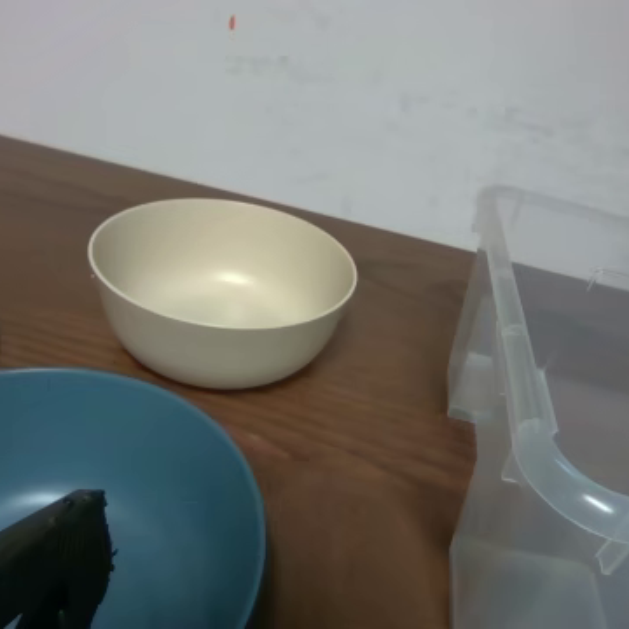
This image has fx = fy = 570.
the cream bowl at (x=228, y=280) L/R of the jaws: left
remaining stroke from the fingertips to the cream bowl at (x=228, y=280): 0.335m
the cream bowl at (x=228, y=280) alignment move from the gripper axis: left by 0.109m / down by 0.096m
